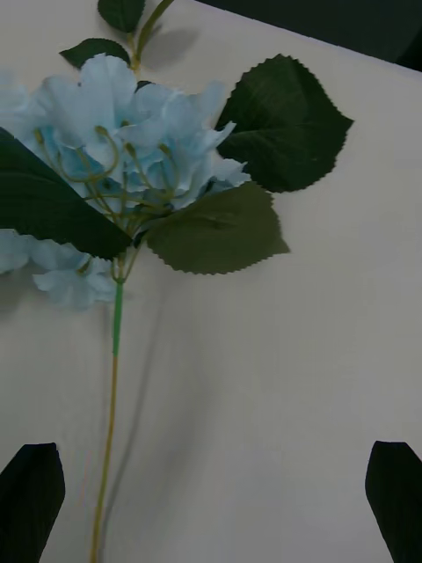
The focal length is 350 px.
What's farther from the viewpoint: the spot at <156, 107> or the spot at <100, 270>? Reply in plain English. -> The spot at <100, 270> is further.
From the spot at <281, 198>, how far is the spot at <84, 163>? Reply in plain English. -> Best guess: 0.139 metres.
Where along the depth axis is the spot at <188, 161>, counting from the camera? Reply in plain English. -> 0.181 metres, roughly.
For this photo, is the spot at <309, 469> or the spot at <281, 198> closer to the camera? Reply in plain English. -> Going with the spot at <309, 469>.
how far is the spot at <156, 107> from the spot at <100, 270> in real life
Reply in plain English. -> About 0.111 metres.
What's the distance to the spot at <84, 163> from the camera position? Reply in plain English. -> 0.180 metres or so.
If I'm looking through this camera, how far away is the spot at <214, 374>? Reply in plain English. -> Somewhere near 0.226 metres.
